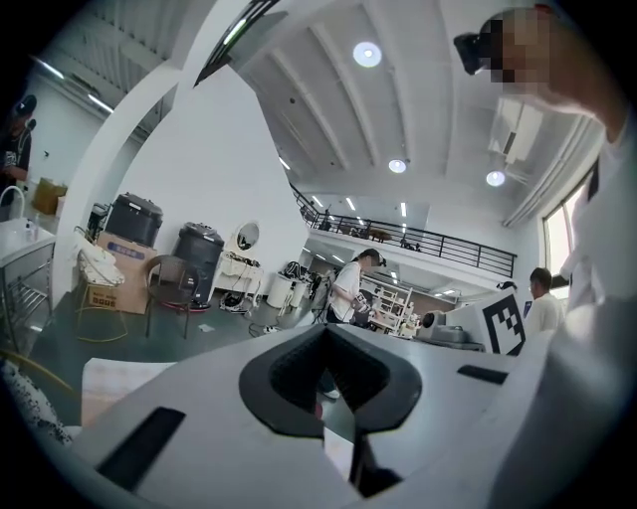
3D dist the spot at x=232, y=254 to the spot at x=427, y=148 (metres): 6.32
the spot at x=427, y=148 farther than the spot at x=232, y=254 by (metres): 1.53
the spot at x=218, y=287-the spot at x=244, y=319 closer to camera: spot at x=244, y=319
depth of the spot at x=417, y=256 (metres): 4.24
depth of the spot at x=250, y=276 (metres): 2.50
